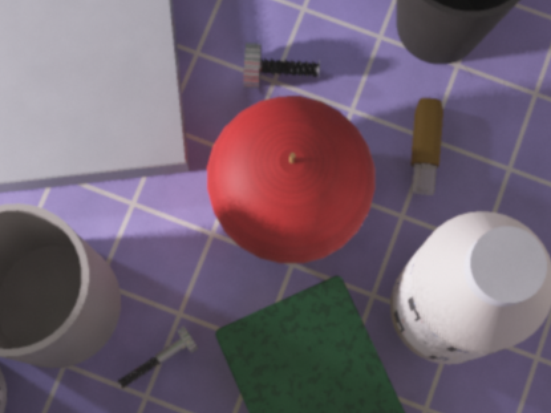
[INFO] estimated depth of the spot at [329, 328]: 521 millimeters
[INFO] lens-to-bolt at [161, 357] distance: 538 millimeters
[INFO] Euclidean distance the mug at [20, 286] to the bolt at [161, 357]: 84 millimeters
[INFO] range to the mug at [20, 286]: 551 millimeters
[INFO] measured depth of the spot at [120, 121]: 552 millimeters
